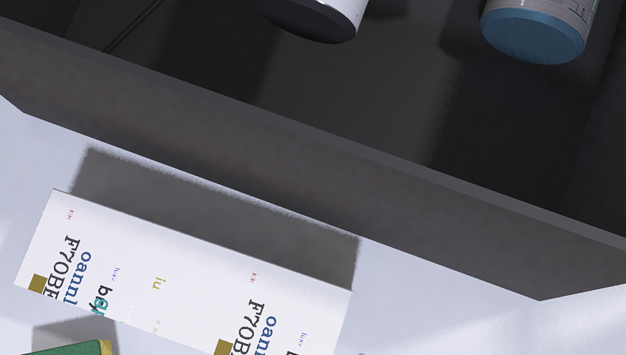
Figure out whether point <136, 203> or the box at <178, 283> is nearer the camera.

The box at <178, 283> is closest.

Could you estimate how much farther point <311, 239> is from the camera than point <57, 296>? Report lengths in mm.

About 75 millimeters.

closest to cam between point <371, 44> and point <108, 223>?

Point <108, 223> is closer.

